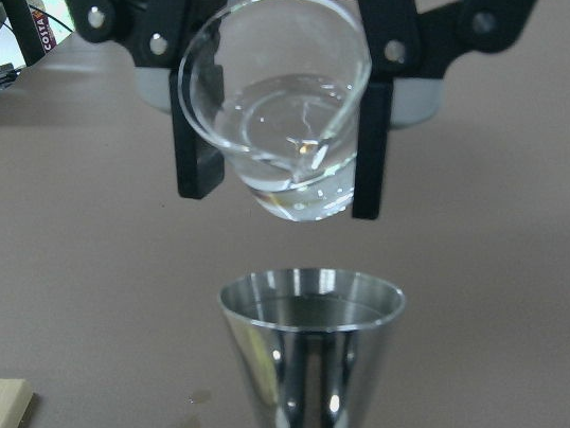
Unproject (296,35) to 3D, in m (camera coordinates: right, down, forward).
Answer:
(0.003, -0.046, 0.126)

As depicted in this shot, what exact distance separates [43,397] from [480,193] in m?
0.443

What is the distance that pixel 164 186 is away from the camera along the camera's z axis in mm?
553

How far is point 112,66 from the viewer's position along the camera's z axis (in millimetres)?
859

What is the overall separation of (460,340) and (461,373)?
29 millimetres

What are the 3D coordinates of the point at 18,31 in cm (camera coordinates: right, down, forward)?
(-48.4, -33.3, 87.7)

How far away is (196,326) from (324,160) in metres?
0.301

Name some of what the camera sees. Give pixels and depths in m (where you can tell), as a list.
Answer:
- steel jigger (310, 346): 0.106 m
- glass (279, 125)

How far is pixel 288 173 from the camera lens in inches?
4.85

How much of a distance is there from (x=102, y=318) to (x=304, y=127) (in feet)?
1.108

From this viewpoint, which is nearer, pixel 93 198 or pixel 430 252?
pixel 430 252

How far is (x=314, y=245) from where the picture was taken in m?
0.467

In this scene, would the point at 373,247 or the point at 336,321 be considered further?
the point at 373,247

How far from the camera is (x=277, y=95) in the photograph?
0.422ft

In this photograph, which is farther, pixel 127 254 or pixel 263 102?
pixel 127 254

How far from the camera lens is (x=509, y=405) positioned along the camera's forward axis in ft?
1.095

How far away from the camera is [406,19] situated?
10.7 cm

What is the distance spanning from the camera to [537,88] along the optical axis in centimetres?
71.5
